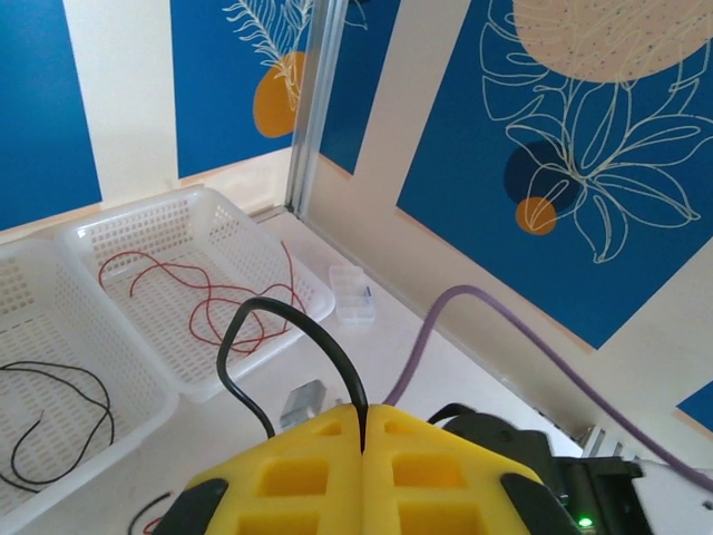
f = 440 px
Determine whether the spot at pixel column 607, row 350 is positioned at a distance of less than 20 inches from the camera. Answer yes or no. no
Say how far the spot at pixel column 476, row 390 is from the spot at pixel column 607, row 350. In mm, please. 209 millimeters
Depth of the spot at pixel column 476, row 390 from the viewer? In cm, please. 71.9 centimeters
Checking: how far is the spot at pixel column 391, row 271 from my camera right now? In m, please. 0.901 meters
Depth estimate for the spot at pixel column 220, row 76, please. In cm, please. 67.1 centimeters
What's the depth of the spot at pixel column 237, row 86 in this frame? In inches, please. 27.8 inches
